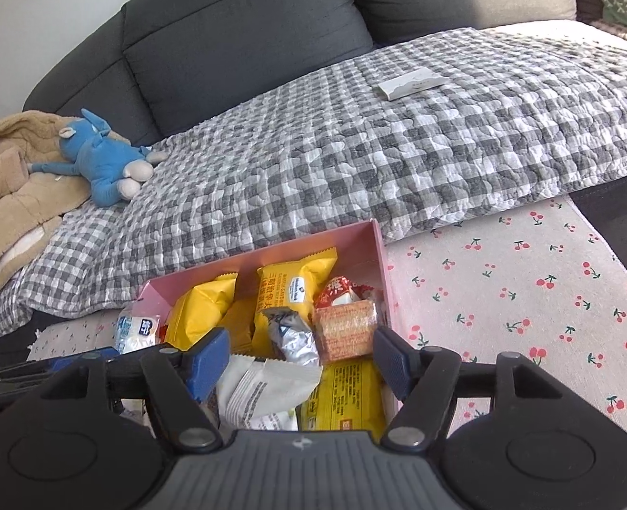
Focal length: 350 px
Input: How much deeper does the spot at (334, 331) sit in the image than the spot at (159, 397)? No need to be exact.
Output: 150 mm.
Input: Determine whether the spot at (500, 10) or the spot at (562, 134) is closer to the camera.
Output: The closer one is the spot at (562, 134).
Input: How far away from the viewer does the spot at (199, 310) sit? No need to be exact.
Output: It's about 290 mm away.
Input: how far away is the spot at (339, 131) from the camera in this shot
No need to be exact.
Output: Maybe 373 mm.
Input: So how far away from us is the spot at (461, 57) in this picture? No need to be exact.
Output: Roughly 454 mm from the viewpoint.
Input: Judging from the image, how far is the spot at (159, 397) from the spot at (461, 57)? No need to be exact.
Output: That's roughly 576 mm.
